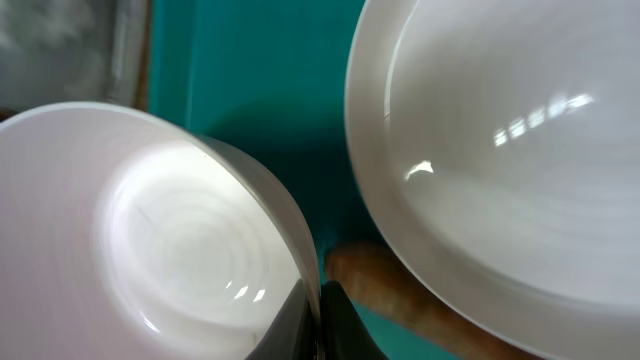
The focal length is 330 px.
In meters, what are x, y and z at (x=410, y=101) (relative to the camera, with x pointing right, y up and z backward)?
(0.039, 0.032, -0.137)

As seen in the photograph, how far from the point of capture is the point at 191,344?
0.141m

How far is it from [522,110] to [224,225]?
12.7 centimetres

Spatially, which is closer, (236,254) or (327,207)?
(236,254)

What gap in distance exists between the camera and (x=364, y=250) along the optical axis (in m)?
0.135

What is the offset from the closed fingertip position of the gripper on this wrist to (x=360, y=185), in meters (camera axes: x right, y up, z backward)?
(0.018, 0.032, -0.037)

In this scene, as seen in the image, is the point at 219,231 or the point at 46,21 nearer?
the point at 219,231

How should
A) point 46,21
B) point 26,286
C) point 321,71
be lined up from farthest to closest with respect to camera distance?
point 46,21
point 321,71
point 26,286

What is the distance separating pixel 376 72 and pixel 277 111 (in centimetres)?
5.6

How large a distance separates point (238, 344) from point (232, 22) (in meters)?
0.157

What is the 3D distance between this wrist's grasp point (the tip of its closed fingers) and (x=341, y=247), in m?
0.047

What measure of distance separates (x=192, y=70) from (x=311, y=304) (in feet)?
0.505

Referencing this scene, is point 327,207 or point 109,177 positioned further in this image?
point 327,207

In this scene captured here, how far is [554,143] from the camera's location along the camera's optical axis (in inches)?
4.85

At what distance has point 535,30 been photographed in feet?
0.398

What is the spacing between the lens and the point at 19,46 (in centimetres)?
20.3

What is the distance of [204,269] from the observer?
13.7 centimetres

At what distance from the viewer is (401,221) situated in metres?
0.135

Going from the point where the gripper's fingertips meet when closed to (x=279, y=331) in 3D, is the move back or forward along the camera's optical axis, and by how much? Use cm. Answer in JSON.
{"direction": "back", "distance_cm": 3.1}

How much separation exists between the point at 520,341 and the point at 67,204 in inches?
6.81

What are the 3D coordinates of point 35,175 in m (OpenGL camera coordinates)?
(-0.094, 0.001, -0.108)

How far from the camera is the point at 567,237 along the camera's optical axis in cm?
12.4

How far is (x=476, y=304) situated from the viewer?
124 millimetres

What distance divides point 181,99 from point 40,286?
0.365 ft

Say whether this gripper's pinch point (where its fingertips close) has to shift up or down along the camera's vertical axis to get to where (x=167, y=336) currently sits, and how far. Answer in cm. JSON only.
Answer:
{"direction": "down", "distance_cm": 3.5}

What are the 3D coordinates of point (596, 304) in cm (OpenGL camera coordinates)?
(10.4, -4.7, -11.9)

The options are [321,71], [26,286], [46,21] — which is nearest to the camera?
[26,286]
